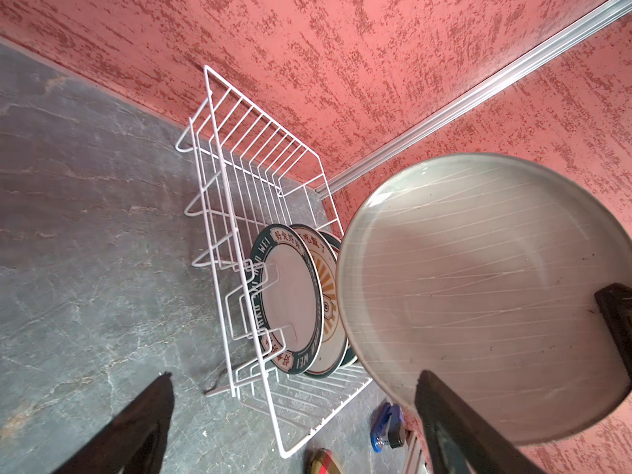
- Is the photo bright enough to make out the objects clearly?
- Yes, the scene is well lit and the main objects are clear.
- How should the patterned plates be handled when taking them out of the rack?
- Grip the rim and lift gently
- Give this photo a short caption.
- Kitchenware and a rack by a red wall
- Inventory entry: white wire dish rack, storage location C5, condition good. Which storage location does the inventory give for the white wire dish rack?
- The inventory lists the rack at storage location C5.
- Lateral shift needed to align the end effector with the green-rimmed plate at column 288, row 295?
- 8 millimetres to the left
